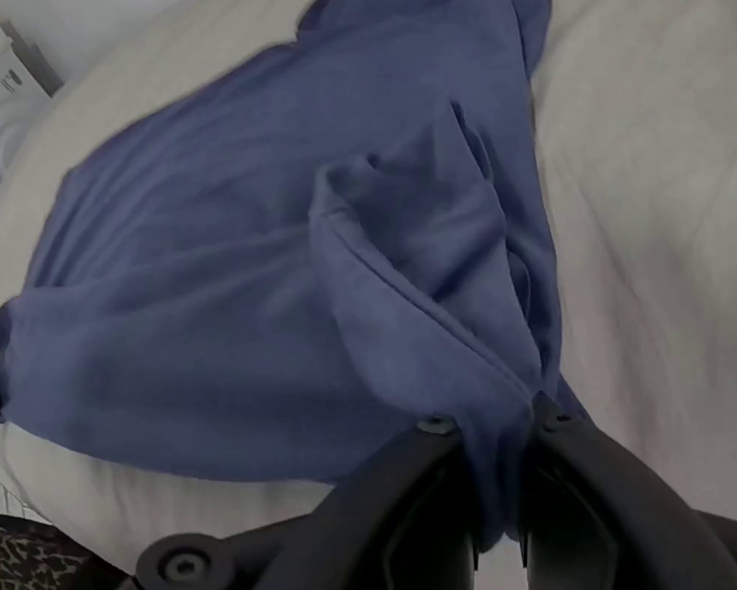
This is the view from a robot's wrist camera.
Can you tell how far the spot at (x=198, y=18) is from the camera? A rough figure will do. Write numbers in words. Twenty-five inches
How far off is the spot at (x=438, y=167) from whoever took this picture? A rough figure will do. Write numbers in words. Eight inches
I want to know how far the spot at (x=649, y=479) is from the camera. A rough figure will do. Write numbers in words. Two inches
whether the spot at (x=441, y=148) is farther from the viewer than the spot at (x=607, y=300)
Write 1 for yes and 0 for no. 1
